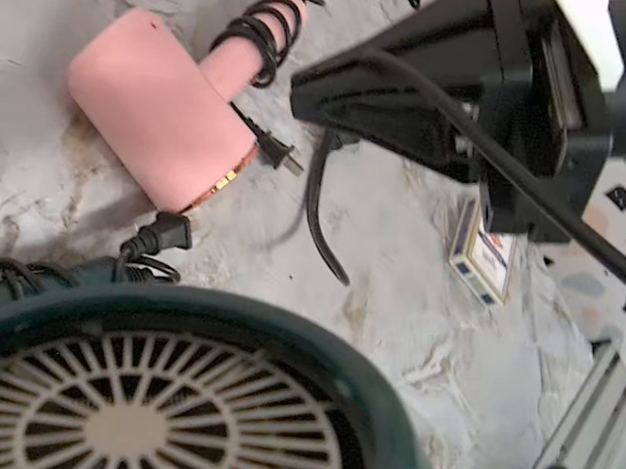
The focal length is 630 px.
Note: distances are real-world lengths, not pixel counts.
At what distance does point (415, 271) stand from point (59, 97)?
0.356 metres

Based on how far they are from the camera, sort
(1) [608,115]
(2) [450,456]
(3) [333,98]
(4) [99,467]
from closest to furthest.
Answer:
(4) [99,467] → (1) [608,115] → (3) [333,98] → (2) [450,456]

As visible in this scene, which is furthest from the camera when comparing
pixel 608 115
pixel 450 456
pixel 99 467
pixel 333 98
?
pixel 450 456

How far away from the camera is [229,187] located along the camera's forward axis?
47.2 cm

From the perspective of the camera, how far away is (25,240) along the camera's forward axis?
0.340 meters

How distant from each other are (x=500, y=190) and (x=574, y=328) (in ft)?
1.916

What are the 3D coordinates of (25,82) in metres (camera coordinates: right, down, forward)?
(-0.179, -0.088, 0.364)

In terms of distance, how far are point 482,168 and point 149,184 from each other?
7.41 inches

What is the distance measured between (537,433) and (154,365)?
2.119 feet

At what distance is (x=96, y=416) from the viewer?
8.0cm

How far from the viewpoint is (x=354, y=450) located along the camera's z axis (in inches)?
3.24

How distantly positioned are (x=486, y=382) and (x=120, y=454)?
23.63 inches

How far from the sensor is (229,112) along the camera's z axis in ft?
1.261

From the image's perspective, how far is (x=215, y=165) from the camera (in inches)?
14.62

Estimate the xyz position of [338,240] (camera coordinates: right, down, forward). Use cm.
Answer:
(1.4, 0.3, 54.8)

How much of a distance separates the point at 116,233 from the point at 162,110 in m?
0.083

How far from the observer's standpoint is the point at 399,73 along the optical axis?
25.1 cm

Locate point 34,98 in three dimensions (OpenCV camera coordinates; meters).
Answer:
(-0.174, -0.078, 0.365)

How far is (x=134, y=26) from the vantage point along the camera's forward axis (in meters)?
0.349

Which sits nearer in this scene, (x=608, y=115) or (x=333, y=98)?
(x=608, y=115)

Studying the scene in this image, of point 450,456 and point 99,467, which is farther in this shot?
point 450,456

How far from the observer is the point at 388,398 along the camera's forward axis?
0.087m
